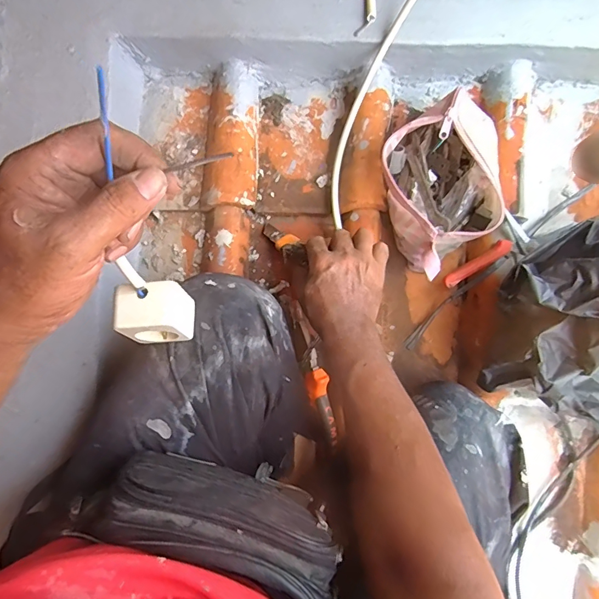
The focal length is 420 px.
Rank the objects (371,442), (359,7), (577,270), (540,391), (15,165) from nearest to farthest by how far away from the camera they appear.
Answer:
1. (15,165)
2. (371,442)
3. (577,270)
4. (540,391)
5. (359,7)

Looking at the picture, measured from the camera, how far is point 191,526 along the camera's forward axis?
315 mm

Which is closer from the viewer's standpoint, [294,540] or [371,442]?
[294,540]

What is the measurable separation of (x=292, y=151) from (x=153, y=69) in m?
0.223

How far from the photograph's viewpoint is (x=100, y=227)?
8.83 inches

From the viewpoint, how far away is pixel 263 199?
57.9cm

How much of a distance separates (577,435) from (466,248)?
303 mm

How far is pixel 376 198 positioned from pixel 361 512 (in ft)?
1.197

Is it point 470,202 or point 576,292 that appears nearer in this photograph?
point 576,292

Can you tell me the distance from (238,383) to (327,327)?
0.111 meters

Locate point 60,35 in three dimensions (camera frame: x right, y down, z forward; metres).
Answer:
(-0.289, -0.318, 0.503)

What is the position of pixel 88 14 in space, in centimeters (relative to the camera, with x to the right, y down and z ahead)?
(-25.7, -34.7, 50.8)

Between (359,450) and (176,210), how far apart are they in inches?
15.86

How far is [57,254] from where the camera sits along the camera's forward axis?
0.216 metres

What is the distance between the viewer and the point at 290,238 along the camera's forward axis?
1.842ft

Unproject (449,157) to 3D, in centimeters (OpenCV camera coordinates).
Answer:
(19.7, -18.6, 54.9)

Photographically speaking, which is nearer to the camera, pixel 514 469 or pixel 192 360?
pixel 192 360

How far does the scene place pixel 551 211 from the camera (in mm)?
571

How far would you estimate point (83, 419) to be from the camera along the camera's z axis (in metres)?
0.471

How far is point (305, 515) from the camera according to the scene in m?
0.344

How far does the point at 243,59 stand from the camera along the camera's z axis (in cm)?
55.2

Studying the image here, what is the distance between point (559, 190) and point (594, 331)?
246 millimetres

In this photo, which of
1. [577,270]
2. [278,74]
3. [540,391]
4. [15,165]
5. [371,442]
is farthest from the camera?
[278,74]
